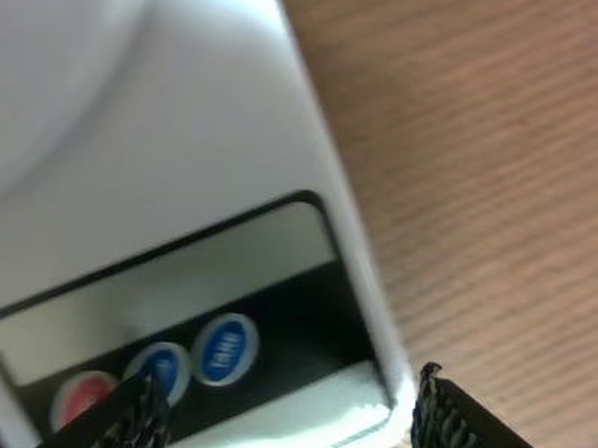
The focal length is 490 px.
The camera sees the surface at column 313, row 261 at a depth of 0.096 m.
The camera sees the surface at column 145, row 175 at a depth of 0.088 m.
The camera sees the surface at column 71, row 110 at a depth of 0.082 m.
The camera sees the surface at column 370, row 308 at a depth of 0.100 m.
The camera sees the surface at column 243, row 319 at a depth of 0.095 m.
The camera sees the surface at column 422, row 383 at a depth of 0.117 m.
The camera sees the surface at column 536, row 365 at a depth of 0.127 m.
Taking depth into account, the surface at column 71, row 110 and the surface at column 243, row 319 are 0.048 m apart.
